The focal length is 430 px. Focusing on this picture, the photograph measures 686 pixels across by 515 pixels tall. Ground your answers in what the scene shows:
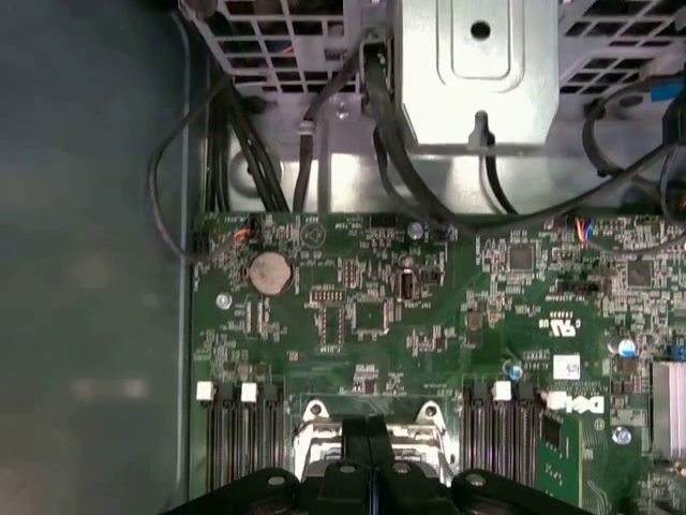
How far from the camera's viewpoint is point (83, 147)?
12.8 cm

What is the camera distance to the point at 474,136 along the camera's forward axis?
130mm

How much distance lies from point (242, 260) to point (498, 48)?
0.468ft

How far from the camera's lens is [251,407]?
0.671 ft

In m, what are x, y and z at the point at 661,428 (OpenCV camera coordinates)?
(0.152, 0.079, 0.199)

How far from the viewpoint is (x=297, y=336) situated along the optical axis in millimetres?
210

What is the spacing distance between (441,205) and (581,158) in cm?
10.7

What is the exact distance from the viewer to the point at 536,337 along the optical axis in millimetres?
207

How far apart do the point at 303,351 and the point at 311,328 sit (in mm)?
12

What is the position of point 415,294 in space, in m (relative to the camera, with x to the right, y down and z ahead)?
(0.036, 0.016, 0.209)

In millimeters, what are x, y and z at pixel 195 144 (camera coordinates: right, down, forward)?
(-75, -61, 218)

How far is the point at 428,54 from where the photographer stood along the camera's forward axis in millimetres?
130

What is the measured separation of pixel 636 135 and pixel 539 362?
13.2cm

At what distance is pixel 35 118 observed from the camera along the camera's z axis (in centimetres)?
10.8

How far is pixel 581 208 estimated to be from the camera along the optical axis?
0.212 meters

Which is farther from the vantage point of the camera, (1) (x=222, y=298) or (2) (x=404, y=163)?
(1) (x=222, y=298)

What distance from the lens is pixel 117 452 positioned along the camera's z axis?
0.488ft

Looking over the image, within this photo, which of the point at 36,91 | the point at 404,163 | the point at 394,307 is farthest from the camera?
the point at 394,307

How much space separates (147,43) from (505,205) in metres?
0.176

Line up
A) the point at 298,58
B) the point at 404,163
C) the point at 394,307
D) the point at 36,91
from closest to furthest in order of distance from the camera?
the point at 36,91 < the point at 404,163 < the point at 298,58 < the point at 394,307

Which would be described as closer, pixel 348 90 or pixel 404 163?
pixel 404 163

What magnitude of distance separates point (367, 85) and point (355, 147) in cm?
8.1

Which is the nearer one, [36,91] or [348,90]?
[36,91]
